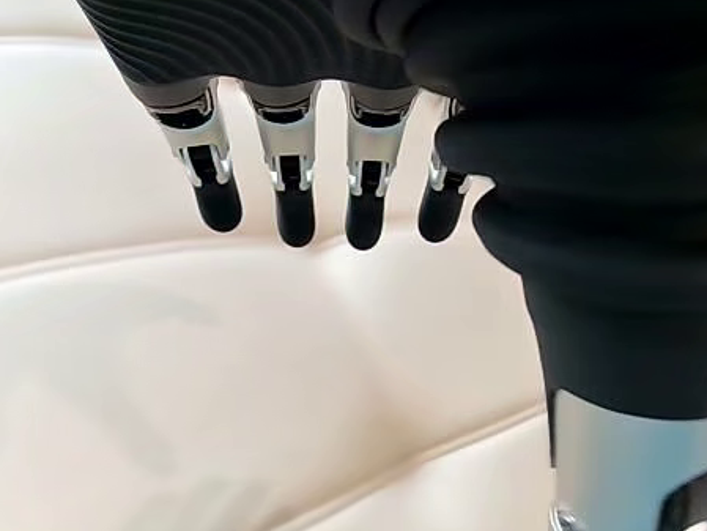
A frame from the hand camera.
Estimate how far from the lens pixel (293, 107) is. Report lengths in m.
Roughly 0.124 m.
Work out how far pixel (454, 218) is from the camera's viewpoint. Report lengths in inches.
That's 7.0 in.
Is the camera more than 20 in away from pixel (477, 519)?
no
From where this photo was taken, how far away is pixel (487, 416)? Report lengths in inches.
I'd estimate 12.4 in.
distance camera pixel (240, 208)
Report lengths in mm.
I'd say 170 mm.
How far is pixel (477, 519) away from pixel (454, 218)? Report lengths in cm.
About 18.9 cm apart.
